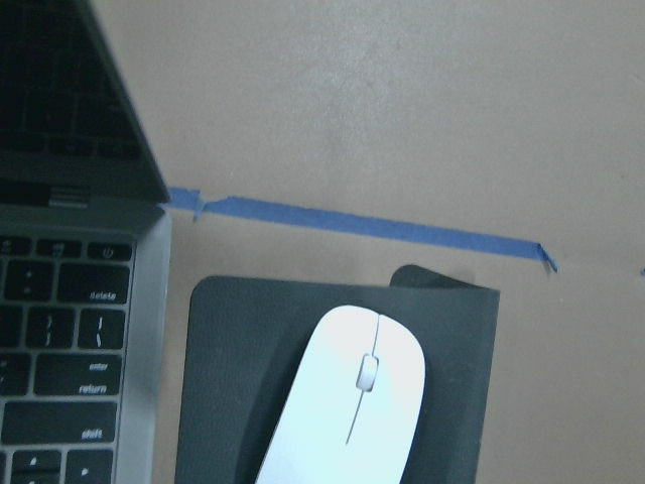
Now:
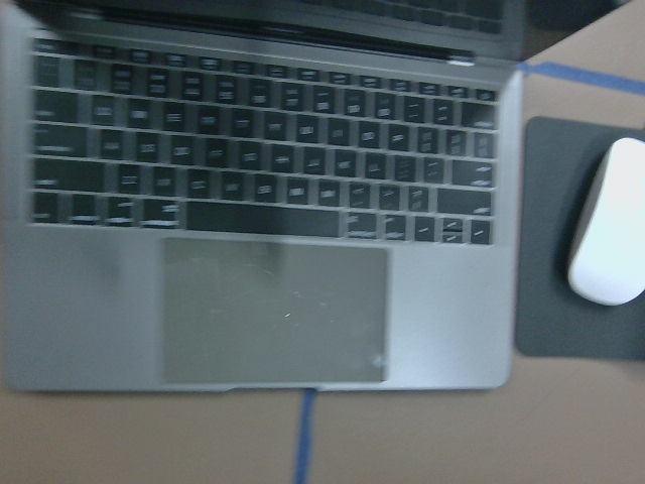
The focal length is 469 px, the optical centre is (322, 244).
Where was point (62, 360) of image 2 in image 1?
out of view
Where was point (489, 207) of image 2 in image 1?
[107, 427]
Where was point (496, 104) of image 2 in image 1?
[125, 264]
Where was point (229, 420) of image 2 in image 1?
out of view
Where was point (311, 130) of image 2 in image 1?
out of view
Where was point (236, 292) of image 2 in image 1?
out of view
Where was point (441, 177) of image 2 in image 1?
[21, 385]
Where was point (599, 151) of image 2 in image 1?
[310, 327]
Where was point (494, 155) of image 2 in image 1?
[121, 344]
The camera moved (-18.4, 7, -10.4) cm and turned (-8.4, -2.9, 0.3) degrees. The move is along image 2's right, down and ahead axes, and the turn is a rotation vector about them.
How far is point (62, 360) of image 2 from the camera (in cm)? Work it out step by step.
Same point in image 1: out of view, so can't triangulate
Depth by eye: about 26.4 cm
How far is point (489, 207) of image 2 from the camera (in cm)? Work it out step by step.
Same point in image 1: (107, 427)
Lens distortion: small
Without the rotation = (107, 427) rotated by (8.4, 2.9, -0.3) degrees = (144, 350)
Parallax in x = 144 - 489 = -345 px
Pixels from centre = 144 - 322 = -178 px
Depth = (focal length * move right - pixels from centre * move ahead) / parallax = (469 * (-18.4) - (-178) * (-10.4)) / (-345) = (-8629.6 - 1851.2) / (-345) = -10480.8 / (-345) = 30.4 cm
